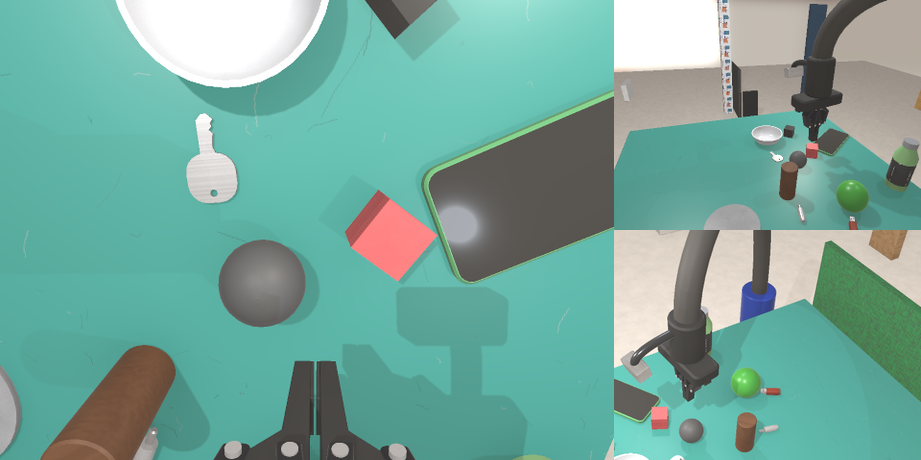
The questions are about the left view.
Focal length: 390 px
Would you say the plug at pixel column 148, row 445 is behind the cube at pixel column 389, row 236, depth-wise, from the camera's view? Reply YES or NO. YES
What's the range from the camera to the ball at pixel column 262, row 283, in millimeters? 182mm
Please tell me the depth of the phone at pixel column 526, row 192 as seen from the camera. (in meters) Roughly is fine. 0.21m
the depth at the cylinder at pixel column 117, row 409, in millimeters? 186mm
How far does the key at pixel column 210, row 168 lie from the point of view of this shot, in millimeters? 209mm
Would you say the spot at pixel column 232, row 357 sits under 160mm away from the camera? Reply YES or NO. NO
